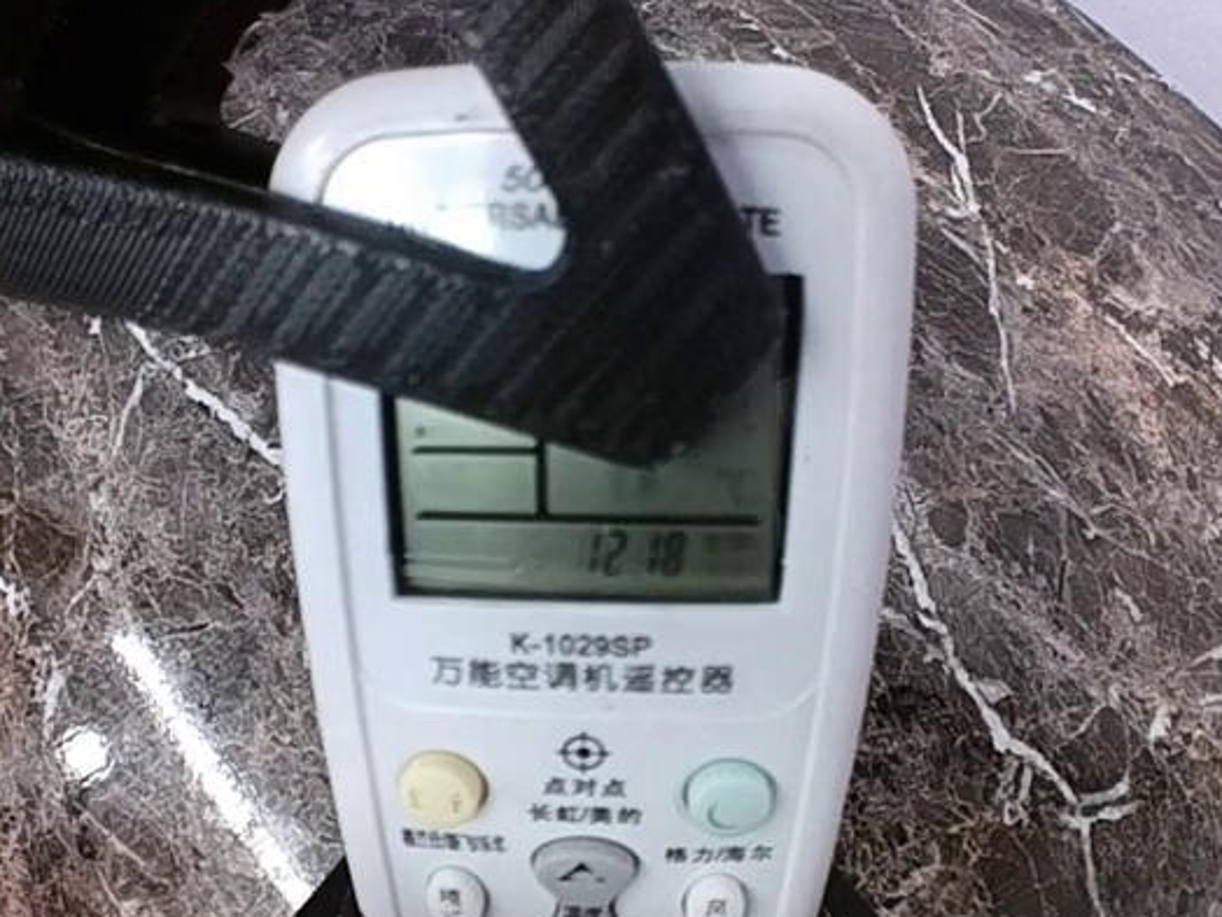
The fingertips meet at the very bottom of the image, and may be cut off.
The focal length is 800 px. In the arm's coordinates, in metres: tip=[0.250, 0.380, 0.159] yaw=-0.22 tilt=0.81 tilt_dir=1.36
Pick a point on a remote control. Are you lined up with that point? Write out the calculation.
Remote control: at (586, 694)
Spot straight below the gripper: (589, 890)
Offset right in the image ≈ 0.000 m
Offset up in the image ≈ 0.022 m
Image right, in the arm's axes = (cos(yaw), sin(yaw)) = (cos(-0.22), sin(-0.22)) = (0.976, -0.218)
Image up, in the arm's axes = (-sin(yaw), cos(yaw)) = (0.218, 0.976)
Move = offset right · image right + offset up · image up = 0.000 · (0.976, -0.218) + 0.022 · (0.218, 0.976) = (0.005, 0.021) m
New position = tip + move = (0.250, 0.380) + (0.005, 0.021) = (0.255, 0.401) m
Distance to move = √(0.005² + 0.021²) = 0.022 m
Lined up (within 0.02 m)? 0.022 ≥ 0.02, so no
